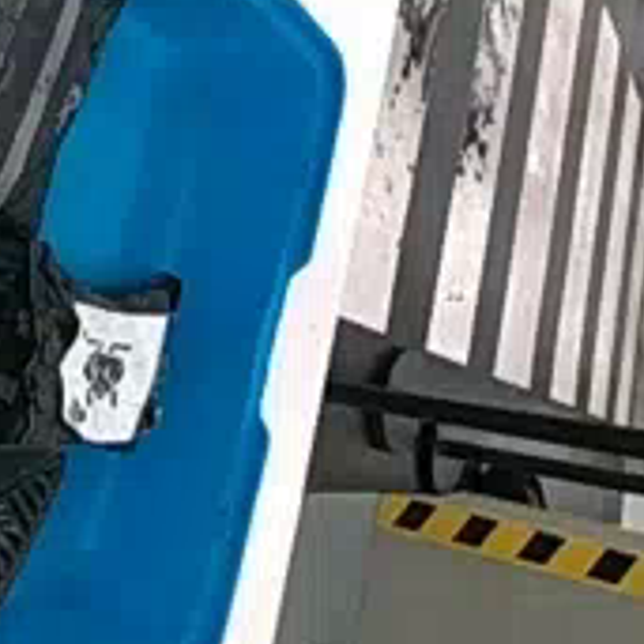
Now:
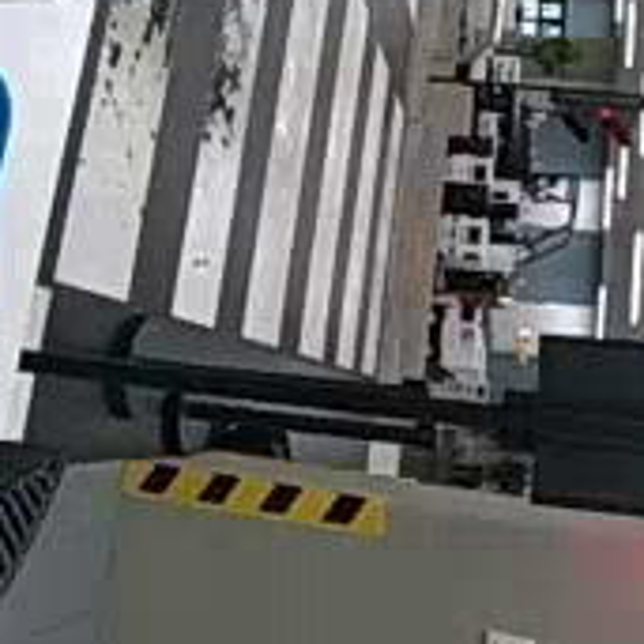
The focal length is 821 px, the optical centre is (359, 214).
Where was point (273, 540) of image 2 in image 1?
[529, 591]
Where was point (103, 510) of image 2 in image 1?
[356, 541]
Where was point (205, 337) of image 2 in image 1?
[458, 374]
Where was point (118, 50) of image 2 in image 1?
hidden
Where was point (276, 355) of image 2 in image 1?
[528, 398]
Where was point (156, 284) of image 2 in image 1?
[412, 317]
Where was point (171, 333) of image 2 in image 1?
[425, 367]
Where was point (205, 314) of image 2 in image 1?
[458, 350]
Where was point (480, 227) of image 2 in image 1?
out of view
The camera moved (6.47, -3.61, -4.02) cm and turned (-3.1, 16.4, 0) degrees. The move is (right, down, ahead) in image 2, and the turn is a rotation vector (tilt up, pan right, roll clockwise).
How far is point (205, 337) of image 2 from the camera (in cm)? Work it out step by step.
Match in image 1: (458, 374)
Lens distortion: small
Corrected for the turn = (458, 374) rotated by (3.1, -16.4, 0) degrees = (221, 329)
Parallax in x = 221 - 205 = 16 px
Pixels from centre = 221 - 359 = -138 px
Depth = (focal length × move right - pixels from centre × move ahead) / parallax = (821 × 6.47 - (-138) × (-4.02)) / 16 = (5311.87 - 554.76) / 16 = 4757.11 / 16 = 297.3 cm
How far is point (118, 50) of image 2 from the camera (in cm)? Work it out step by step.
Match in image 1: hidden, so can't triangulate
Depth by eye ≈ 222.9 cm
